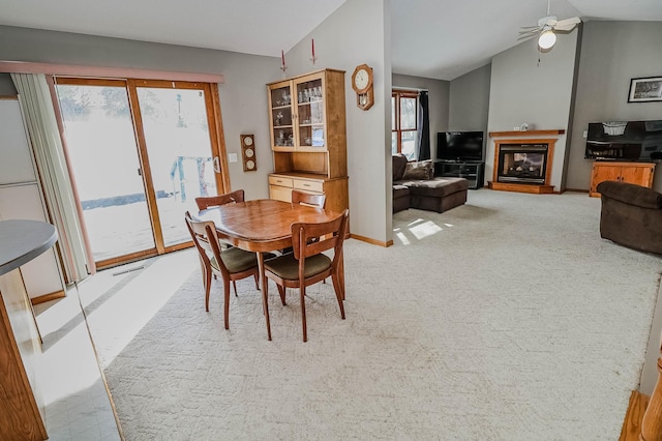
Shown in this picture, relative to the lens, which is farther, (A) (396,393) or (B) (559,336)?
(B) (559,336)

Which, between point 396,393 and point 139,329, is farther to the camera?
point 139,329

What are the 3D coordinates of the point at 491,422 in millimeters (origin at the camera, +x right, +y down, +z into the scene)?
(782, 983, 1657)

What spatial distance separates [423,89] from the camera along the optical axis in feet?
25.2

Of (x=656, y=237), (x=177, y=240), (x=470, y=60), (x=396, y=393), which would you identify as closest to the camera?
(x=396, y=393)

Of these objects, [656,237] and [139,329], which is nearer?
[139,329]

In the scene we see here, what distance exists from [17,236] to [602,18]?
8364 millimetres

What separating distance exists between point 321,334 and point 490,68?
7.73m

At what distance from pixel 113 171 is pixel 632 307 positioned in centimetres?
501

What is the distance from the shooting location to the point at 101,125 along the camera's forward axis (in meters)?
3.64

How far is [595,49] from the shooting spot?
6.30 m

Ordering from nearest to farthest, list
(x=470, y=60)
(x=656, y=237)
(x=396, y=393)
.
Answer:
(x=396, y=393)
(x=656, y=237)
(x=470, y=60)

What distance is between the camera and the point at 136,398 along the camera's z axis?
1924mm

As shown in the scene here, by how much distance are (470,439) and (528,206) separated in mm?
5280

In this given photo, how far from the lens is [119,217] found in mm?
3939

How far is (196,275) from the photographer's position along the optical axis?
3.52 metres

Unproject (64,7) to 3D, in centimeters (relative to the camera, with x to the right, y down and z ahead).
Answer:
(-227, -181, 291)

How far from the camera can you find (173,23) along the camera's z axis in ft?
11.4

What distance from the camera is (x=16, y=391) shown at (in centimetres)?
159

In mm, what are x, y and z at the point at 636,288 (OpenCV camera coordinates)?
(2598, 576, 2898)

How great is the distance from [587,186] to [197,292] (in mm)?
7457

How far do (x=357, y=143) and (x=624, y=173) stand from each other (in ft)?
16.9

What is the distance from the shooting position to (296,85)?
426 centimetres
